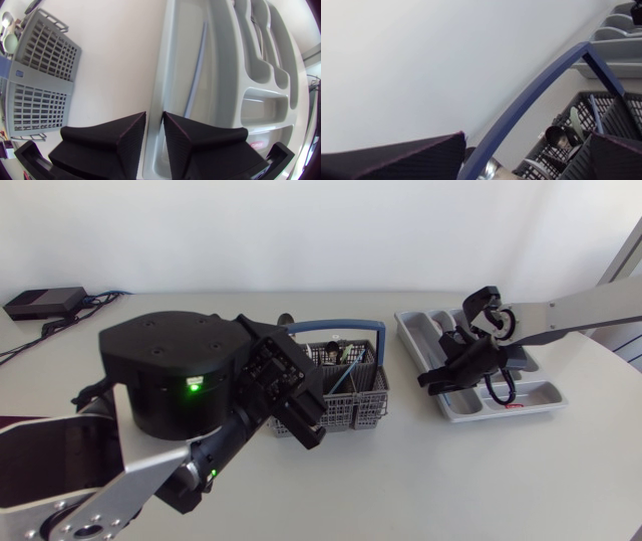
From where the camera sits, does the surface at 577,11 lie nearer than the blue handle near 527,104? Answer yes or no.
No
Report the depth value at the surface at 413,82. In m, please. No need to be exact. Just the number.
0.72
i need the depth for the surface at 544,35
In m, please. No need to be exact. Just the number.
0.81
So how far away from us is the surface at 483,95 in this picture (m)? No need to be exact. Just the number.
0.79
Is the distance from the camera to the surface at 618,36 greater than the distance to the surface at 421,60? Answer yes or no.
No
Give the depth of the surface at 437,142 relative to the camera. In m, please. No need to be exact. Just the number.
0.08
